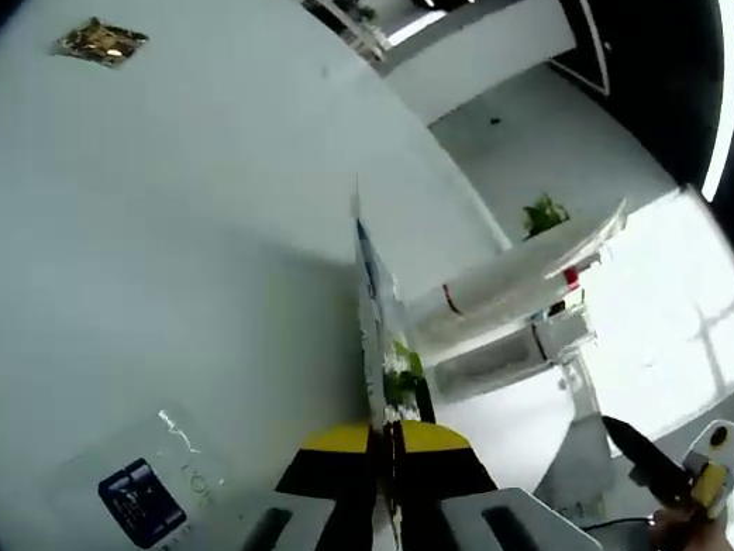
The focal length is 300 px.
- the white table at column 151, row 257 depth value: 9 cm.
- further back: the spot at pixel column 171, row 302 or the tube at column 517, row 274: The tube at column 517, row 274.
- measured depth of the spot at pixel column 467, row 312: 21 cm.
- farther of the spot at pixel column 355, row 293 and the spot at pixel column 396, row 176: The spot at pixel column 396, row 176.
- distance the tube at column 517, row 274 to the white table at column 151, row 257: 21 cm.
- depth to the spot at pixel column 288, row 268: 15 cm.
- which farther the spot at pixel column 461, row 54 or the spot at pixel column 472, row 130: The spot at pixel column 472, row 130.
